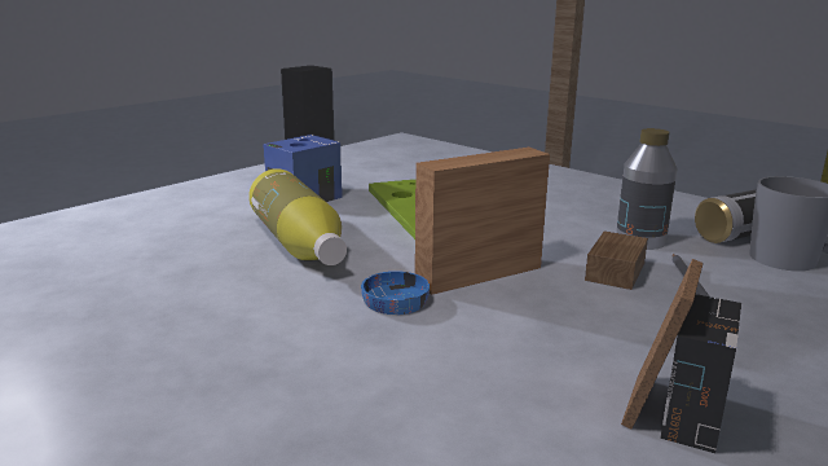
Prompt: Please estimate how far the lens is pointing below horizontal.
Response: 21 degrees

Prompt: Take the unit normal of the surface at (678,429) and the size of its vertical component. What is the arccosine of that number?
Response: 90 degrees

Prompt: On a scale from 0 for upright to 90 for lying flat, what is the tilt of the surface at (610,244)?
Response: 90 degrees

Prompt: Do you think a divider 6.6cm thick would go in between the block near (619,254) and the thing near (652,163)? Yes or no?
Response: no

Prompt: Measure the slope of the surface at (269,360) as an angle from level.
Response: 0 degrees

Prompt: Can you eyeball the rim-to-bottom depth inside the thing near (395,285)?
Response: 1.3cm

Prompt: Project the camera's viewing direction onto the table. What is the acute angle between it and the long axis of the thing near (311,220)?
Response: 27 degrees

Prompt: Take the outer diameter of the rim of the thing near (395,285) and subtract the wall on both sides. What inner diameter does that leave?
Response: 6.1cm

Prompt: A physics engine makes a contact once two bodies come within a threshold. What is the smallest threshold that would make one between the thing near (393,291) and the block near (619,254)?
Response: 16.6cm

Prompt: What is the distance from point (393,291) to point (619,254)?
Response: 23.0cm

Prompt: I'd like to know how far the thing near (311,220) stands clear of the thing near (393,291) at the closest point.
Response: 3.9cm

